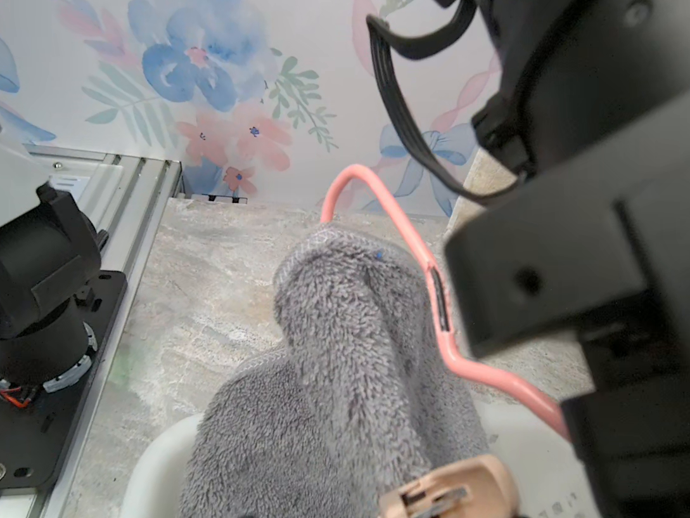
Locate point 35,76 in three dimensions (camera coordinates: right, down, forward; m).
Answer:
(-0.350, -0.191, 0.547)

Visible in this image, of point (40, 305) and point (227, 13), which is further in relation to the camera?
point (227, 13)

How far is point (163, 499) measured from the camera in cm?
21.3

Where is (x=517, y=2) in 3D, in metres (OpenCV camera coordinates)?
(0.031, -0.042, 0.075)

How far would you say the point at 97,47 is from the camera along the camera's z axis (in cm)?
52.9

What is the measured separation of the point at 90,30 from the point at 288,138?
0.759 feet

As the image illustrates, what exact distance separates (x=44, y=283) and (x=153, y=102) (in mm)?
347

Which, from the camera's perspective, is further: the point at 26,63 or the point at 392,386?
the point at 26,63

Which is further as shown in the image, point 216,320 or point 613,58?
point 216,320

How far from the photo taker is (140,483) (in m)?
0.211

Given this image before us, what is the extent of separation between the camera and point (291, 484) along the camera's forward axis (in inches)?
8.23

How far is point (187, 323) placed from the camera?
0.419 meters

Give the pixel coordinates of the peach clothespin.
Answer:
(442, 505)

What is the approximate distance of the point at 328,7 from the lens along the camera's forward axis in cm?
50.6

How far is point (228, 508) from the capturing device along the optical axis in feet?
0.667

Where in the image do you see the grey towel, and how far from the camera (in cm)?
[334,377], 12.9 cm

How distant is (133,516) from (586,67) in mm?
237

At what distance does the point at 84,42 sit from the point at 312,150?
27.0cm

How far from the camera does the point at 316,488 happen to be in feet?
0.688
